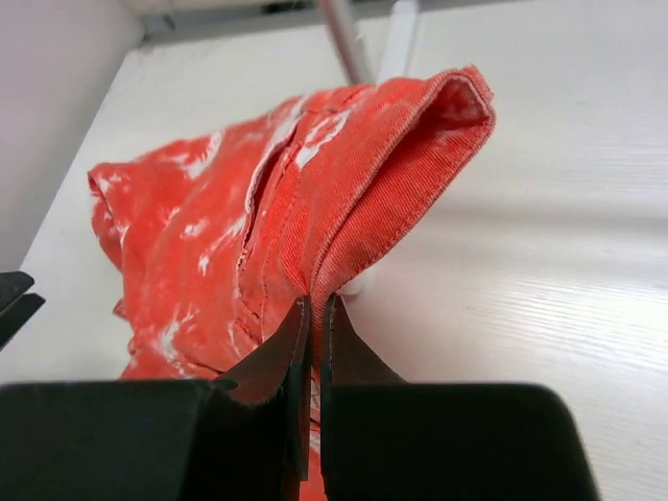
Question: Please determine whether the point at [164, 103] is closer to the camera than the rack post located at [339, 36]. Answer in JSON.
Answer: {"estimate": false}

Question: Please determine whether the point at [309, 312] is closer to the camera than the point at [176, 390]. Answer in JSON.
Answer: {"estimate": false}

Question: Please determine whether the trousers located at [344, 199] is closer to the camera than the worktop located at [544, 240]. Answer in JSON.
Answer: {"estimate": true}

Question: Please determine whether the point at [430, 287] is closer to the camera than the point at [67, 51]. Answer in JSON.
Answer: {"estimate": true}

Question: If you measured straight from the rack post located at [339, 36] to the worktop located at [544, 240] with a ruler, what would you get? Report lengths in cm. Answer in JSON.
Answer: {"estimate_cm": 24.5}

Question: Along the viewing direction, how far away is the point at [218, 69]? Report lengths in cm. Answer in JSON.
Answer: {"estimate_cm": 62.4}

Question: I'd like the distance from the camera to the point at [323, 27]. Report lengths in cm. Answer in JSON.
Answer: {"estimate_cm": 57.2}

